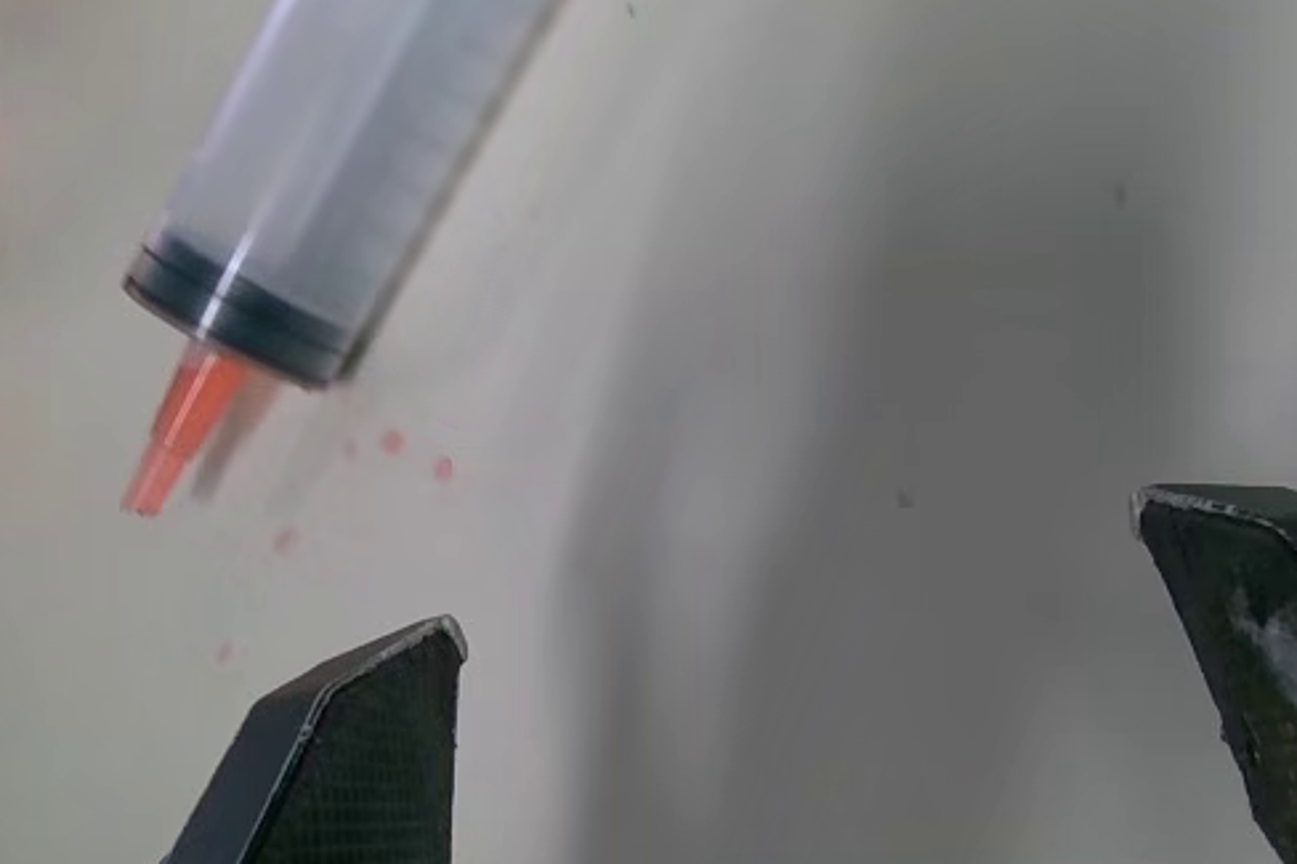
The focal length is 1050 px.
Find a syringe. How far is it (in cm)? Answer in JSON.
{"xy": [405, 19], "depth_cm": 18.7}
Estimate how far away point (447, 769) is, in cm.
9.8
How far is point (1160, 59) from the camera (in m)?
0.150
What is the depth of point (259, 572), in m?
0.182
